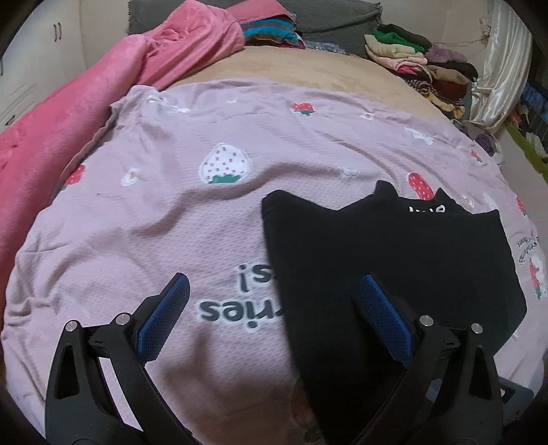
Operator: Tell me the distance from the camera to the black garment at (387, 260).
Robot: 0.175 m
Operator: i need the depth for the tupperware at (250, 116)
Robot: I'd need a view that shows the tupperware, and this one doesn't.
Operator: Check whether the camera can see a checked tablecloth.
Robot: no
